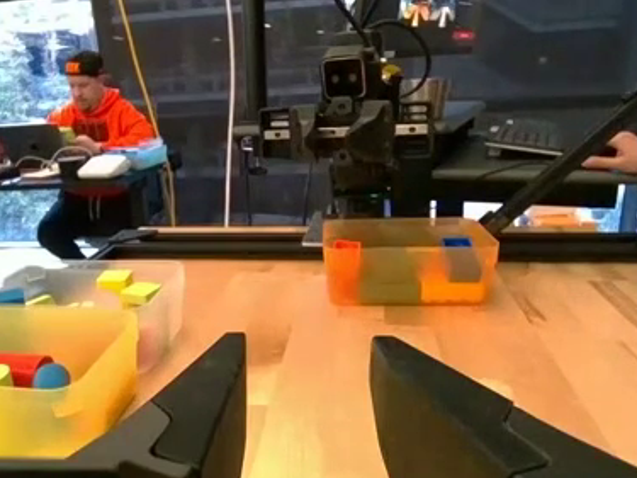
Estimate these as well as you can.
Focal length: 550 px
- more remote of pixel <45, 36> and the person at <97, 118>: pixel <45, 36>
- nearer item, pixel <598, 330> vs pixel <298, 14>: pixel <598, 330>
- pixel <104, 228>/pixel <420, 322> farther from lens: pixel <104, 228>
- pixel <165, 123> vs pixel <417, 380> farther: pixel <165, 123>
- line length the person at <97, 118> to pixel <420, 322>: 2.68 m
